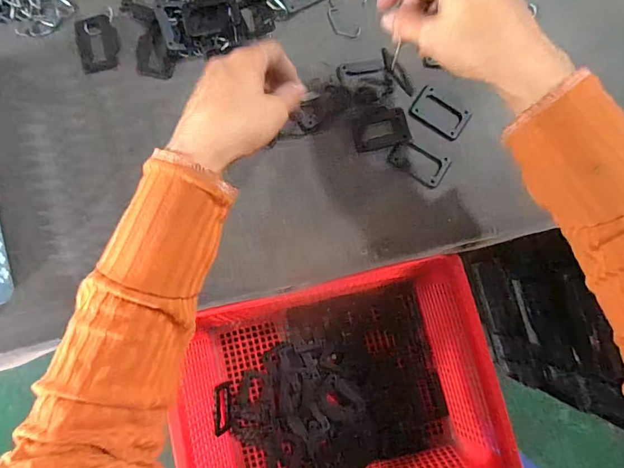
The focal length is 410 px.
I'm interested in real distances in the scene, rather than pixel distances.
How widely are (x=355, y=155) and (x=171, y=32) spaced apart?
206mm

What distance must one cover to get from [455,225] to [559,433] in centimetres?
84.2

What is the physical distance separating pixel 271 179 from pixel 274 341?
20.2cm

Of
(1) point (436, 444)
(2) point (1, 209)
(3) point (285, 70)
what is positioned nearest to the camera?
(3) point (285, 70)

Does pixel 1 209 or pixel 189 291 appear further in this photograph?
pixel 1 209

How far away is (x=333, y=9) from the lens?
0.397 meters

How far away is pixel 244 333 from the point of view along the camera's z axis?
0.481 metres

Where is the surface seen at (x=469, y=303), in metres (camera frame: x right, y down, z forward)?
(0.152, 0.067, 0.392)

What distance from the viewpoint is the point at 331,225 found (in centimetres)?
37.5

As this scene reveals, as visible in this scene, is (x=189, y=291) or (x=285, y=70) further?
(x=285, y=70)

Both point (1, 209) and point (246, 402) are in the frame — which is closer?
point (1, 209)

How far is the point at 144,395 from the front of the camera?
0.252 meters

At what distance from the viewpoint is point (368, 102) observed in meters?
0.385

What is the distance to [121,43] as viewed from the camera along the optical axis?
393mm

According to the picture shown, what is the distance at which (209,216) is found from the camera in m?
0.260

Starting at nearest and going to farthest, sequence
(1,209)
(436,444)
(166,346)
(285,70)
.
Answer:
(166,346) → (285,70) → (1,209) → (436,444)

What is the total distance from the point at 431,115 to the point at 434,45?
0.125m

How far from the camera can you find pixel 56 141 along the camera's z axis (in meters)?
0.380

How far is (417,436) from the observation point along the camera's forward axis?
0.462 metres

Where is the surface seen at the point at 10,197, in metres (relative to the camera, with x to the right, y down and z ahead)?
(-0.275, -0.033, 0.372)

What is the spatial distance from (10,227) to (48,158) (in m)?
0.070

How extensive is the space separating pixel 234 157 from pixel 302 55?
0.179 meters

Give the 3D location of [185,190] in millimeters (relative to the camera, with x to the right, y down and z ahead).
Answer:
(-75, -26, 240)
